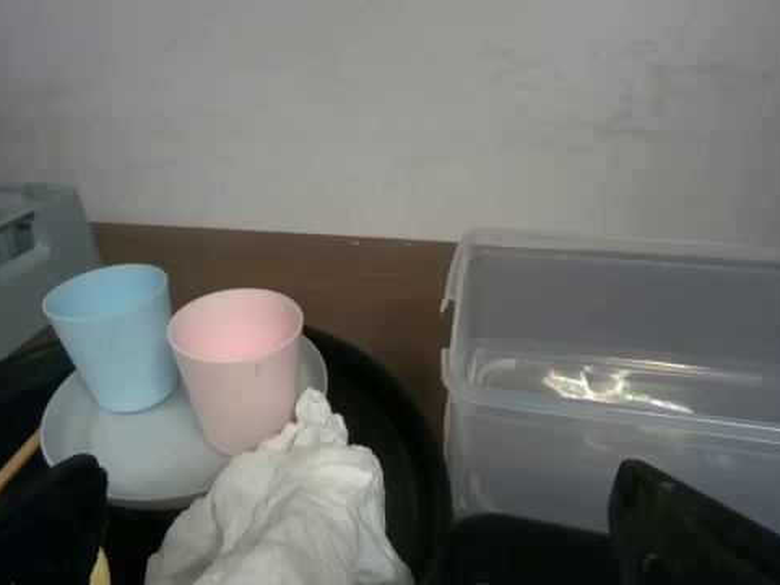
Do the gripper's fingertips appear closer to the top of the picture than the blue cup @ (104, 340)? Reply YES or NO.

NO

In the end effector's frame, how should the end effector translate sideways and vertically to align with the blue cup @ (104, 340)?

left by 15.5 centimetres, then down by 9.1 centimetres

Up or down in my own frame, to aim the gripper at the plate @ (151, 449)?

down

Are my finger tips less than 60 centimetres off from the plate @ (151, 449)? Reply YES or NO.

YES

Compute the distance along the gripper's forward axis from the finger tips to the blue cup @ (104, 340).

about 20.9 centimetres

